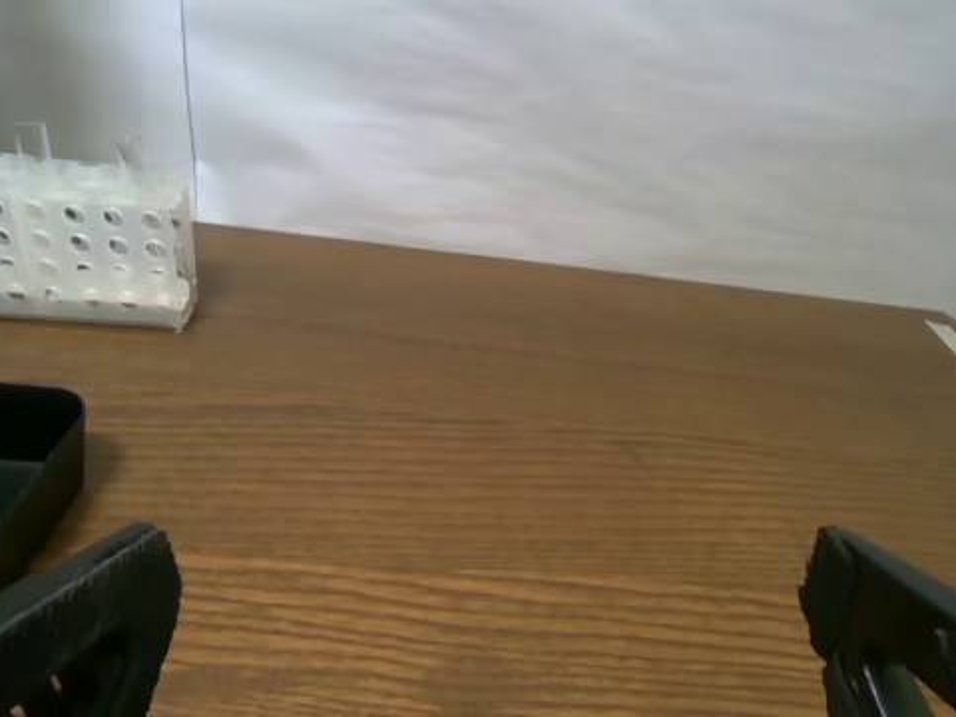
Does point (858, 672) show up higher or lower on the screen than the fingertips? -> Lower.
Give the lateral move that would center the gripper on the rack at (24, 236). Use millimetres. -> Left by 298 mm.
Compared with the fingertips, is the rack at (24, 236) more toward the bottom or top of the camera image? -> Top.
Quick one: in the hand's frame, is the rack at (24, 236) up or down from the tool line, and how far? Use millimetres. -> Down by 48 mm.
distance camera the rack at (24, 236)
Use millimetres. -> 407 mm.
